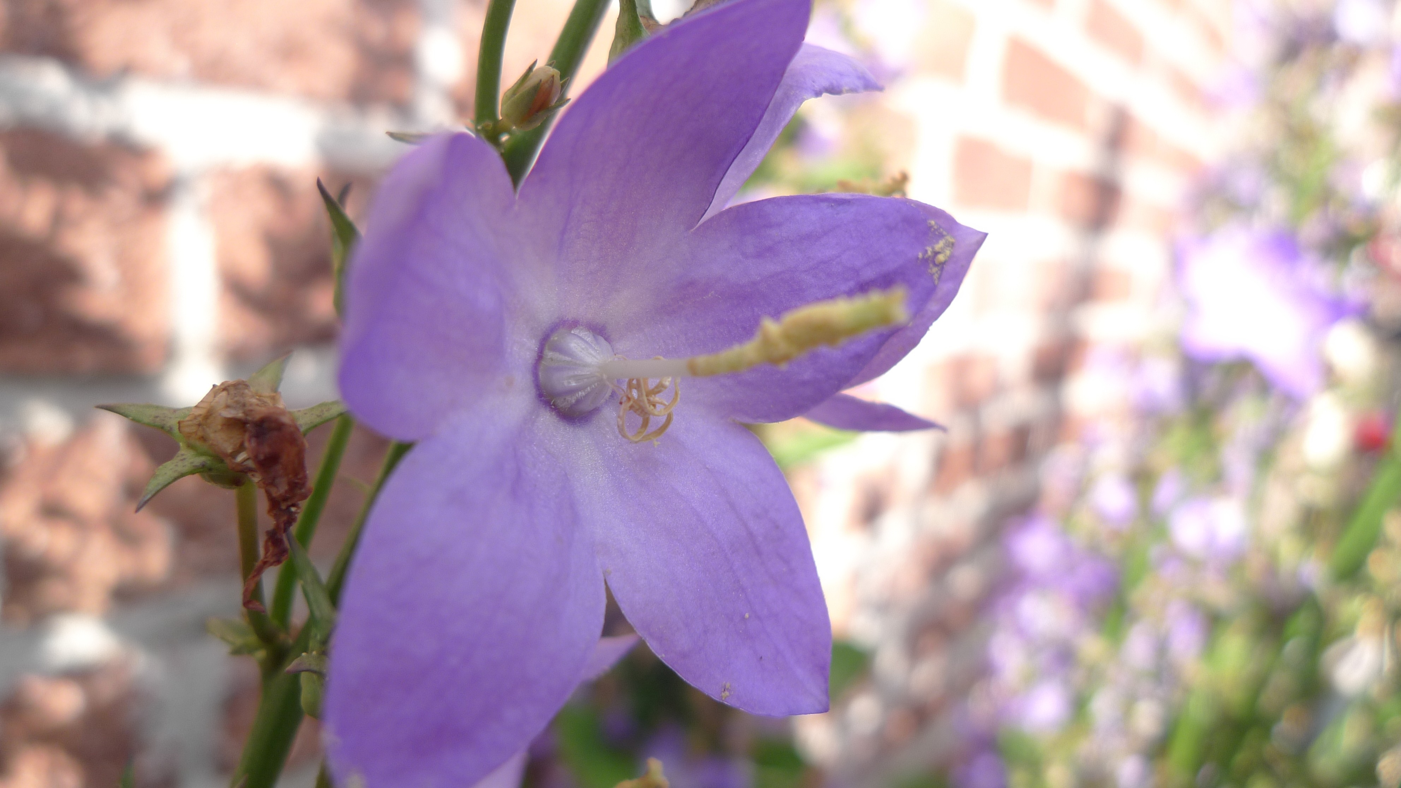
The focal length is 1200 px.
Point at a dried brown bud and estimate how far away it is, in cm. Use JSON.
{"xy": [255, 456], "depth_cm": 7.1}
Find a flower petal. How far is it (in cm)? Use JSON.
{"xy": [463, 606], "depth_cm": 6.0}
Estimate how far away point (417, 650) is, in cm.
5.8
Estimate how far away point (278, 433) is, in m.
0.071
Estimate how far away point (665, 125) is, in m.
0.068
